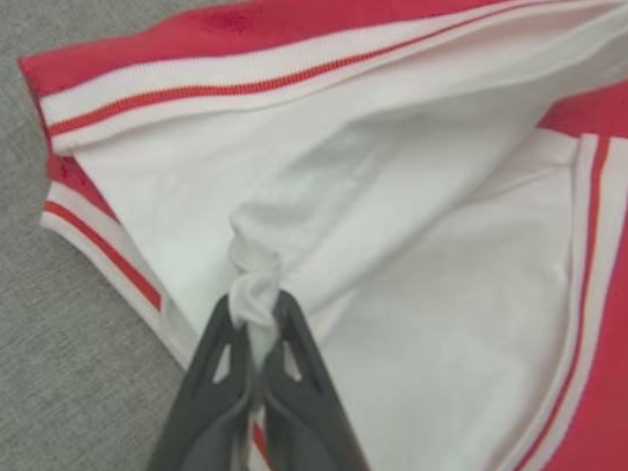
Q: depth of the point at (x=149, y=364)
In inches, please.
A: 6.1 in
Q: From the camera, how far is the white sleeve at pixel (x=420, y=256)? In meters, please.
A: 0.159 m
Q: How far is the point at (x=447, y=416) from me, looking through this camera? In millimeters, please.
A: 147 mm
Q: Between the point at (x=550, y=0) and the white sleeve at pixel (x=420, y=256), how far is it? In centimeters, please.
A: 8.4 cm
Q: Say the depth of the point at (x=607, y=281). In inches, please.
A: 6.6 in
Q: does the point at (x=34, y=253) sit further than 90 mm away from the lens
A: Yes
